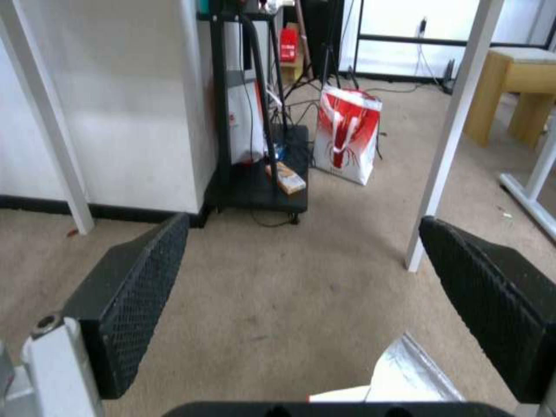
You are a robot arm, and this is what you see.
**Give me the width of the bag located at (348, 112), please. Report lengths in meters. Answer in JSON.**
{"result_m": 0.28}

